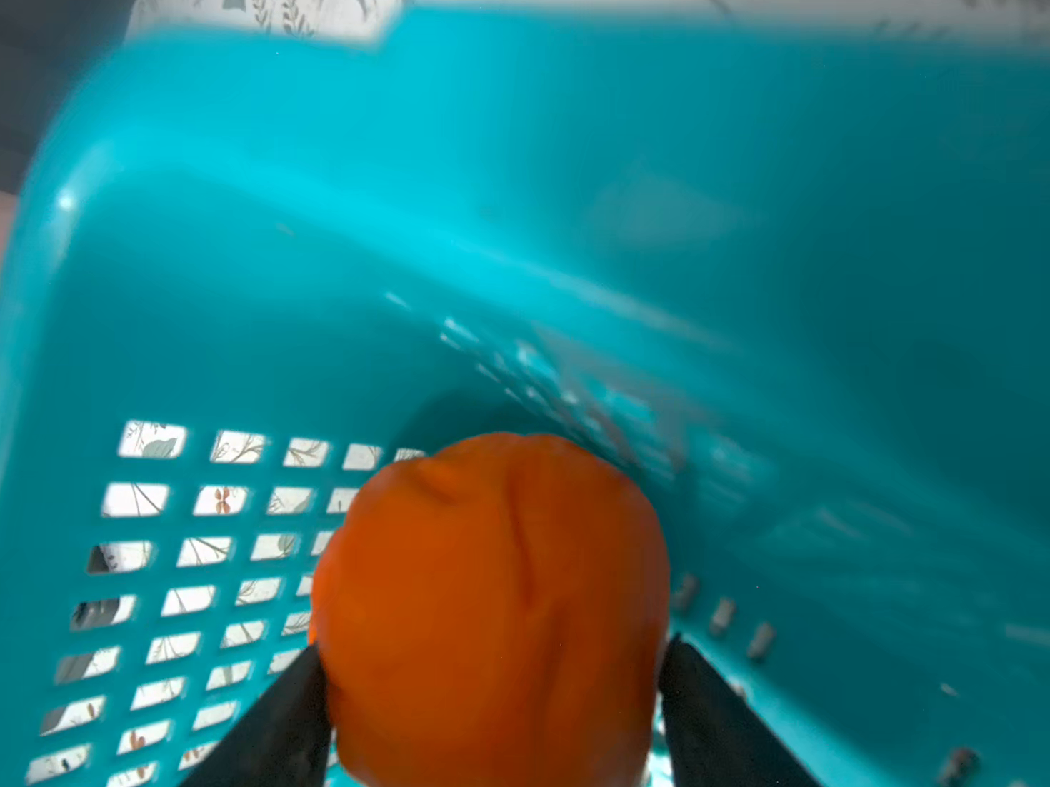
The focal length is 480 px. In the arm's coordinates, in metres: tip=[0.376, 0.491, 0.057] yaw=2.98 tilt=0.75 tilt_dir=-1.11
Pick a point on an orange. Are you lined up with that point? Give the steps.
Orange: at (493, 572)
Spot straight below the gripper: (507, 671)
Gap right in the image ≈ 0.009 m (as if seen from straight overhead; perspective puts the point's pixel left of the landing spot)
Gap up in the image ≈ 0.022 m
Image right, in the arm's axes = (cos(yaw), sin(yaw)) = (cos(2.98), sin(2.98)) = (-0.987, 0.161)
Image up, in the arm's axes = (-sin(yaw), cos(yaw)) = (-0.161, -0.987)
Move = gap right × image right + gap up × image up = 0.009 × (-0.987, 0.161) + 0.022 × (-0.161, -0.987) = (-0.012, -0.020) m
New position = tip + move = (0.376, 0.491) + (-0.012, -0.020) = (0.364, 0.471) m
Length of the move = √((-0.012)² + (-0.020)²) = 0.023 m
Lined up (within 0.02 m)? 0.023 ≥ 0.02, so no
